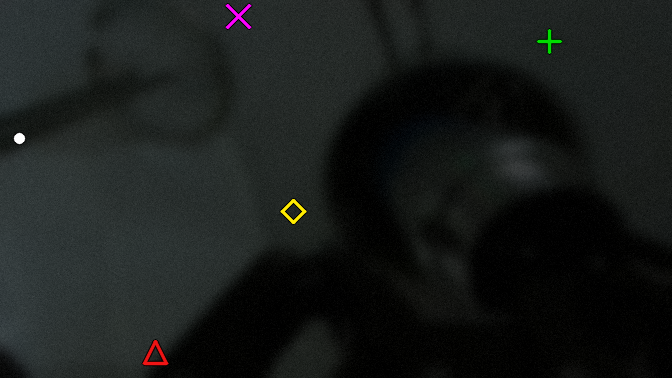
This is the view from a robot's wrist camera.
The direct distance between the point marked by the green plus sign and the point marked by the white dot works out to 14 inches.
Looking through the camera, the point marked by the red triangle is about 20 inches away.
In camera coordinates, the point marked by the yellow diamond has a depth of 16 inches.
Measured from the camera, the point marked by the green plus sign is 12 inches away.
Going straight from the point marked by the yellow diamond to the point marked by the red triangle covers 12 inches.
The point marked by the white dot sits 8 inches from the camera.
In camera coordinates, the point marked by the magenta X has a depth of 13 inches.
